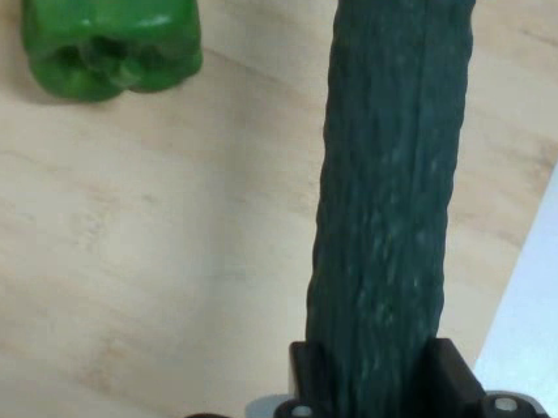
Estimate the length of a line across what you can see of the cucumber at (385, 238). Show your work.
Actual size ~ 3.2 cm
Edge pixels: (316, 233), (445, 243)
Apparent size = sqrt((445 - 316)**2 + (243 - 233)**2) = 129 px
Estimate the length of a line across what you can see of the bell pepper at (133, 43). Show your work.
Actual size ~ 6.2 cm
Edge pixels: (24, 43), (200, 43)
Apparent size = 200 - 24 = 176 px
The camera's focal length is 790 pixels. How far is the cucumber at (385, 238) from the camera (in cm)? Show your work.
Depth = focal length * actual size / apparent size = 790 * 3.2 / 129 = 19.6 cm
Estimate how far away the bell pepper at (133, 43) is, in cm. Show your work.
Depth = focal length * actual size / apparent size = 790 * 6.2 / 176 = 27.8 cm
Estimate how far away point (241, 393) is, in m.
0.311
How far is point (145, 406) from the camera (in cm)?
30.8
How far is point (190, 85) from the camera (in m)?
0.326
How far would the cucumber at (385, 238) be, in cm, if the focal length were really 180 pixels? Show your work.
Depth = focal length * actual size / apparent size = 180 * 3.2 / 129 = 4.5 cm
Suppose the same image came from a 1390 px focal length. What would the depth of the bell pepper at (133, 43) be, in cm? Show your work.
Depth = focal length * actual size / apparent size = 1390 * 6.2 / 176 = 49.0 cm
